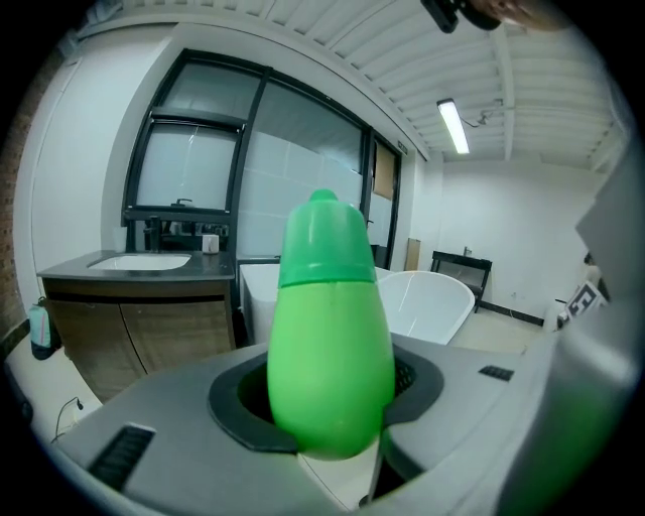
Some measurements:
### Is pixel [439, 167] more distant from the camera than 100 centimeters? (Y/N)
Y

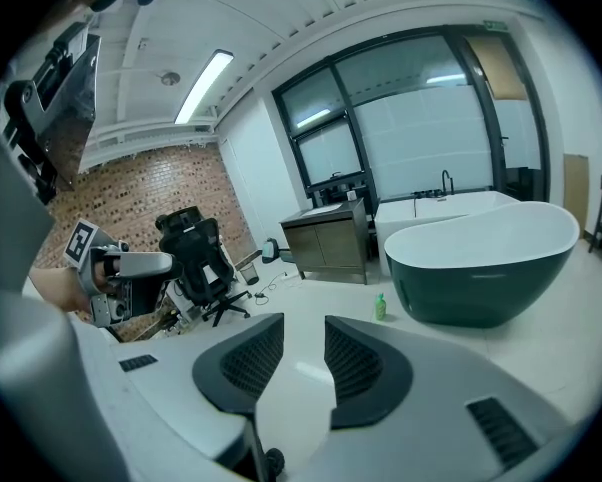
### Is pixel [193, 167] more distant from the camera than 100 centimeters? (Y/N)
Y

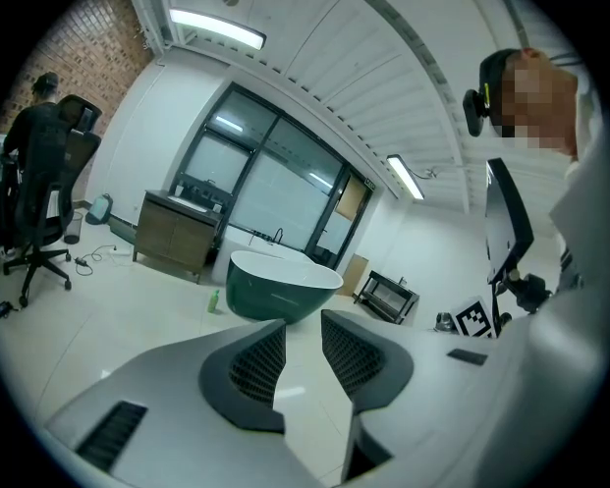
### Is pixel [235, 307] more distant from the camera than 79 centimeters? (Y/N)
Y

